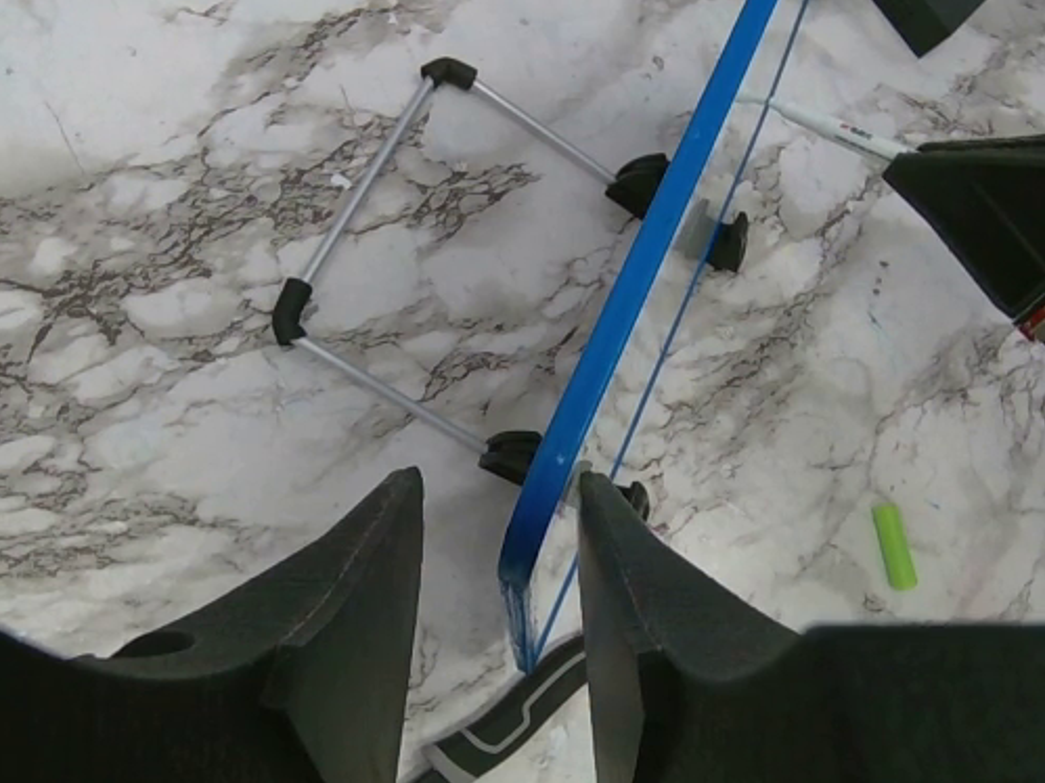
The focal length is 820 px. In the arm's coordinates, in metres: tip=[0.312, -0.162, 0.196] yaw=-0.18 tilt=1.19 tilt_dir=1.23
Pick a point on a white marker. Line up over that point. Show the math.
White marker: at (891, 151)
Going straight down, the gripper lands at: (499, 491)
Offset right in the image ≈ 0.204 m
Offset up in the image ≈ 0.168 m
Image right, in the arm's axes = (cos(yaw), sin(yaw)) = (cos(-0.18), sin(-0.18)) = (0.984, -0.179)
Image up, in the arm's axes = (-sin(yaw), cos(yaw)) = (0.179, 0.984)
Move = offset right · image right + offset up · image up = 0.204 · (0.984, -0.179) + 0.168 · (0.179, 0.984) = (0.231, 0.129) m
Target = tip + move = (0.312, -0.162) + (0.231, 0.129) = (0.543, -0.033) m
Length of the move = √(0.231² + 0.129²) = 0.265 m
Lined up before moving (within 0.02 m)? 0.265 ≥ 0.02, so no
